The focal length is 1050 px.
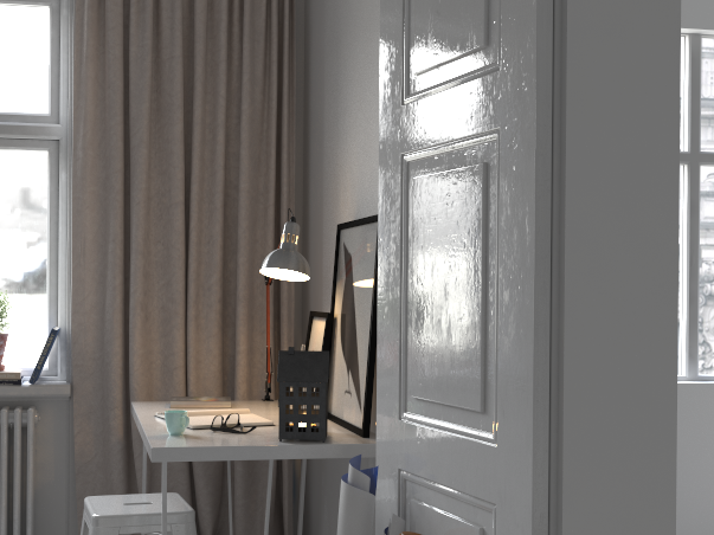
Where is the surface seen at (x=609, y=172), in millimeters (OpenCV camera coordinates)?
(456, -172, 1950)

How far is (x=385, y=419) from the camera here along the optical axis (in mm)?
2469

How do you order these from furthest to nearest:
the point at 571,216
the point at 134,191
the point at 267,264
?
1. the point at 134,191
2. the point at 267,264
3. the point at 571,216

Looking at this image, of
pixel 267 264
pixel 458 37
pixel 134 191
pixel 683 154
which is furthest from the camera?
pixel 683 154

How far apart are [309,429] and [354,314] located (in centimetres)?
46

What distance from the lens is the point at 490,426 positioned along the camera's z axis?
205 centimetres

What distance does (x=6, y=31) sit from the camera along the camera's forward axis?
13.0 feet

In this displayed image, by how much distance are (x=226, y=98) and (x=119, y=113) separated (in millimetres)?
424

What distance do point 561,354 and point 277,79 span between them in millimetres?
2404

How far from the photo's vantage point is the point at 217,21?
3.97m

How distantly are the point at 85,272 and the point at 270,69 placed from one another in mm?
1042

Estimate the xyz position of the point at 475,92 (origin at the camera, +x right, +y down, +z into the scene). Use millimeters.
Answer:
(234, -347, 2119)

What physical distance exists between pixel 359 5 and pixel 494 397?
67.5 inches

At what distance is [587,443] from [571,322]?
0.22 meters

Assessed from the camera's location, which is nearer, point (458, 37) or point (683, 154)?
point (458, 37)

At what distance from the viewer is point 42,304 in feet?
13.1

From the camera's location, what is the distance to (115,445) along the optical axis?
3.78 metres

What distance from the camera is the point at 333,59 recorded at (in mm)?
3675

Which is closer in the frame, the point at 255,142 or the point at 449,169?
the point at 449,169

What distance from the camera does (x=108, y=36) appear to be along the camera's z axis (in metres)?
3.83

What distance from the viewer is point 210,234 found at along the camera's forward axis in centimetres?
393

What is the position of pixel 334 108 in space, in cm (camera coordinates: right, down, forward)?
(-8, -55, 365)

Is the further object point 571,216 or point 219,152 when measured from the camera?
point 219,152
